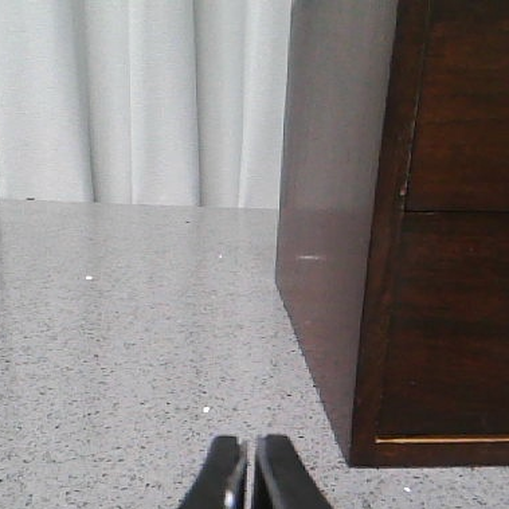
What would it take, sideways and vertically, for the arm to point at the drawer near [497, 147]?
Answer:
94 millimetres right and 37 millimetres up
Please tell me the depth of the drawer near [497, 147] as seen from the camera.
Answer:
248 millimetres
